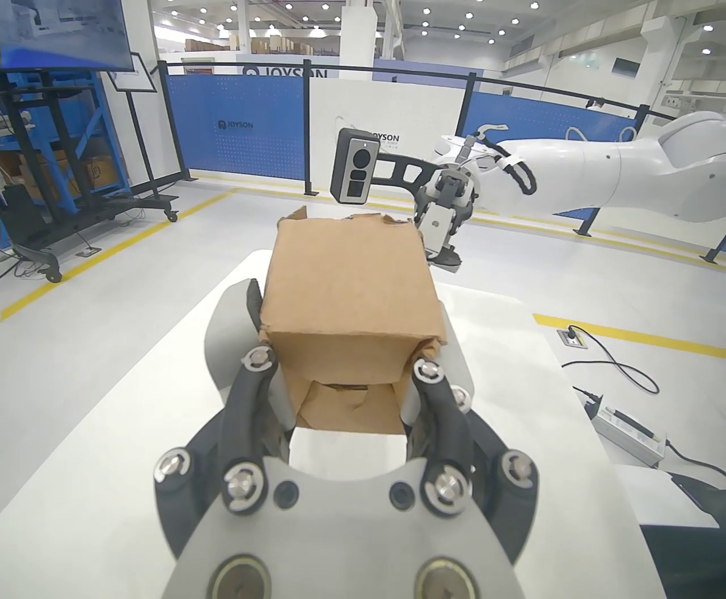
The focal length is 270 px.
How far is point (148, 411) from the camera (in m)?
0.292
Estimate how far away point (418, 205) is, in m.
0.233
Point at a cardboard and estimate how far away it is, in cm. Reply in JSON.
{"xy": [351, 308], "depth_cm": 10.1}
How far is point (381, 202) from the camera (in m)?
2.794
